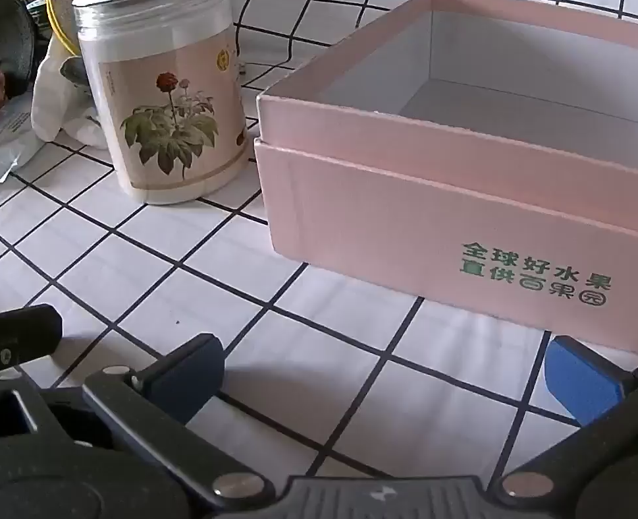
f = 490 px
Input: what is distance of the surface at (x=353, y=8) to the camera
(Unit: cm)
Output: 33.6
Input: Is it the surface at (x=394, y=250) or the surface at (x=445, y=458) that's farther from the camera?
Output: surface at (x=394, y=250)
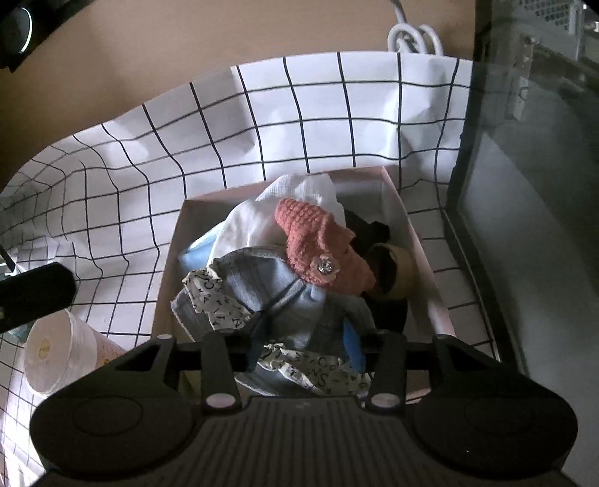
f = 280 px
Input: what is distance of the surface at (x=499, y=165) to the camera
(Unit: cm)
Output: 16.2
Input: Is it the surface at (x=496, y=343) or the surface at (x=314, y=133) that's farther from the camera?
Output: surface at (x=314, y=133)
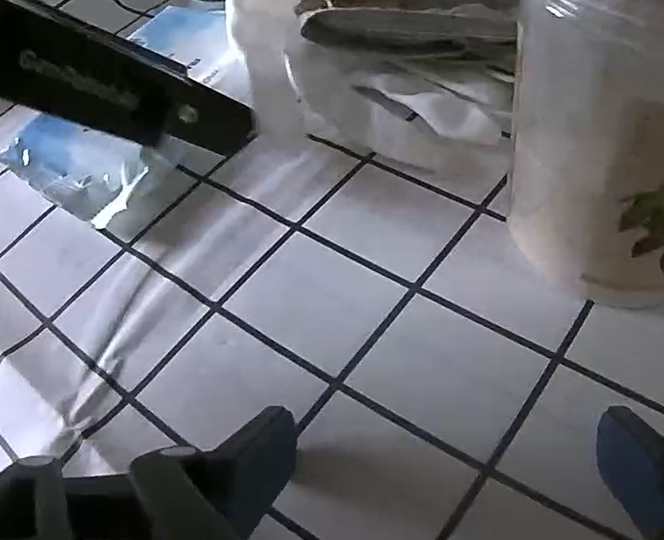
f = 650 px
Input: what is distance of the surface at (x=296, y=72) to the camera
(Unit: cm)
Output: 23.8
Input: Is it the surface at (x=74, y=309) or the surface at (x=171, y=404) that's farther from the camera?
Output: surface at (x=74, y=309)
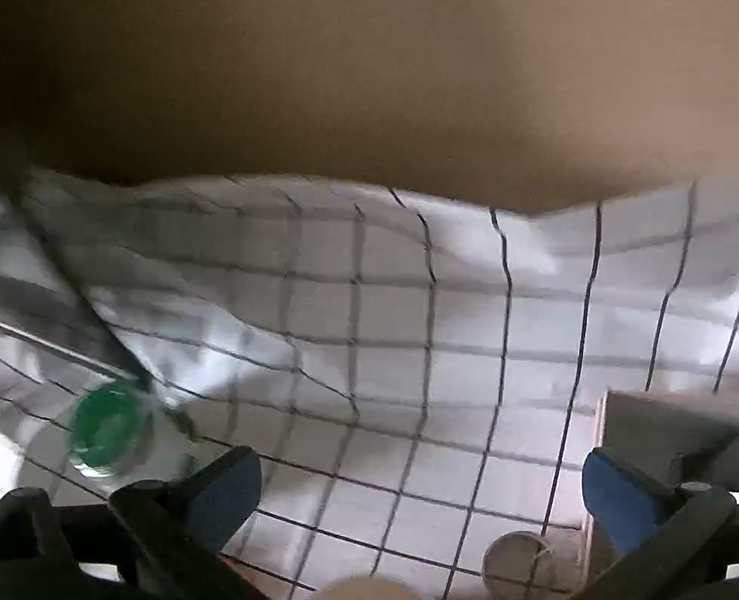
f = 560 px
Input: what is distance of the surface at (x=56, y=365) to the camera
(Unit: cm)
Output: 49.8
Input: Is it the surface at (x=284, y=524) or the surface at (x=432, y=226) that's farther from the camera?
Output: surface at (x=284, y=524)
